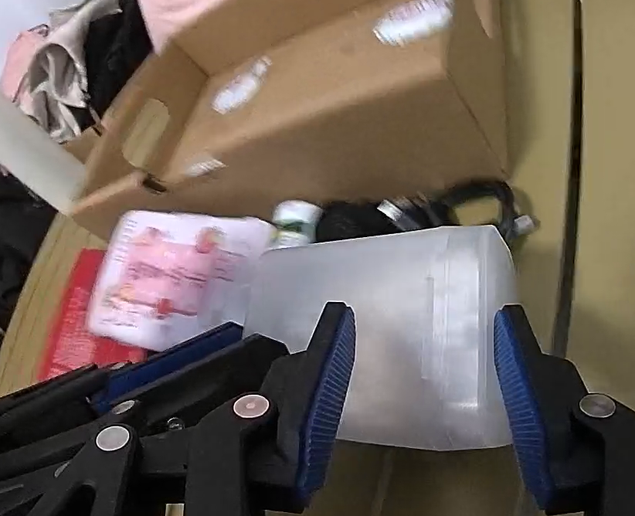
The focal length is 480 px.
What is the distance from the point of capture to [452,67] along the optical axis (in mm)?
151

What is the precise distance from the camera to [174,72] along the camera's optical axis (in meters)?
0.423

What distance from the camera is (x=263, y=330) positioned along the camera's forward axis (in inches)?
6.10

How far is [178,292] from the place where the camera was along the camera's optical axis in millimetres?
235

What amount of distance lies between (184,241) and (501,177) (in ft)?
0.531

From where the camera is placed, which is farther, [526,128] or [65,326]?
[65,326]

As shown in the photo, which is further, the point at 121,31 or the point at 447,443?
the point at 121,31

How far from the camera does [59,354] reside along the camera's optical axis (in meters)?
0.276

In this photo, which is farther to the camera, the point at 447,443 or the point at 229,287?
the point at 229,287

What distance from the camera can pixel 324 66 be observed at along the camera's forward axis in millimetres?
331

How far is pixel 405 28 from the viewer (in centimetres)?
29.4

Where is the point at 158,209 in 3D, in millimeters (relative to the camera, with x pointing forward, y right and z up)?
(292, -103, 28)

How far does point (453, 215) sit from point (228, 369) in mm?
121

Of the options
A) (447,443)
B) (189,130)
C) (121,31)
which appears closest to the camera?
(447,443)

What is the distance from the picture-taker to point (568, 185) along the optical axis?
0.579 feet

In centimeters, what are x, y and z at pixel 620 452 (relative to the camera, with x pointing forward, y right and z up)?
(6.1, 4.6, -3.4)

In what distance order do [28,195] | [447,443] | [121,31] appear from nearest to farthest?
[447,443] < [121,31] < [28,195]

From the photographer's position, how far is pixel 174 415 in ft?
0.372

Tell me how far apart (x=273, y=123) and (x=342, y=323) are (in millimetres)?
116

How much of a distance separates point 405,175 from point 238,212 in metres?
0.110

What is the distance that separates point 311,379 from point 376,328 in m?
0.040

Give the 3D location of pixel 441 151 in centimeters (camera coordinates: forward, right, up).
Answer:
(18.7, 5.1, 4.4)

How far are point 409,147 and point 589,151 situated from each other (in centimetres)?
7.9
